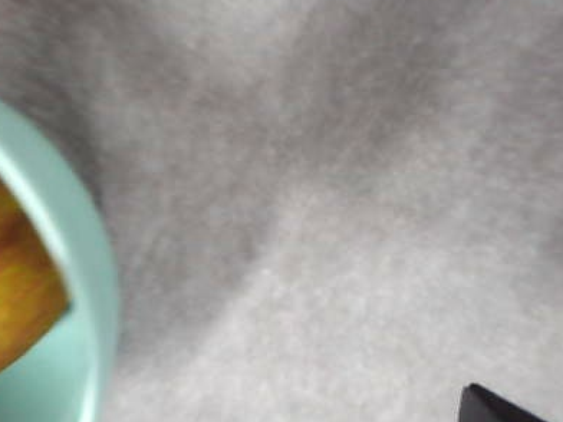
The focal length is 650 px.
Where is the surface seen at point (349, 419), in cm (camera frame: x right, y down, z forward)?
(1.9, 5.9, 18.2)

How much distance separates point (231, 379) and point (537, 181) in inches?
3.75

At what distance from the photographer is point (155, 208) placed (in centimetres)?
17.3

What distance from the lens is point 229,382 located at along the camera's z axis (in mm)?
184

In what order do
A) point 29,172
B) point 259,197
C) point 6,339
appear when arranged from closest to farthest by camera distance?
1. point 29,172
2. point 6,339
3. point 259,197

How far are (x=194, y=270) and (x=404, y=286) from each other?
5.6 cm

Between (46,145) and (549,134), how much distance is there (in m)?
0.114

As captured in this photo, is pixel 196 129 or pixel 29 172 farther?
pixel 196 129

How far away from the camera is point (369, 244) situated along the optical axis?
6.63 inches

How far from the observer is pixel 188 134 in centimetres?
16.7

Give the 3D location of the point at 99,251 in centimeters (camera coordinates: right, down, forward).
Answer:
(-4.0, 0.9, 14.0)

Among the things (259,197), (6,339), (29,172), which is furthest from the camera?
(259,197)

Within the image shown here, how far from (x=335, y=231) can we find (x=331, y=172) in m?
0.015

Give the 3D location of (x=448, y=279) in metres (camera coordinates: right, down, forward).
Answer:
(0.042, 0.017, 0.168)

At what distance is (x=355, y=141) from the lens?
16.2 centimetres

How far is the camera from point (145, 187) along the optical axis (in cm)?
17.2

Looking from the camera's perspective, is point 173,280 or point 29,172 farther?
point 173,280

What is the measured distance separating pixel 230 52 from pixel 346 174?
0.137 feet

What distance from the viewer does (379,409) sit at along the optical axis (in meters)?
0.179

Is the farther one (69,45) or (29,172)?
(69,45)

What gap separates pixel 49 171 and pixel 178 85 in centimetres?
4.6

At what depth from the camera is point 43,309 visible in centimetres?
15.3

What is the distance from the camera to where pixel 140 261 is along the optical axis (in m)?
0.178
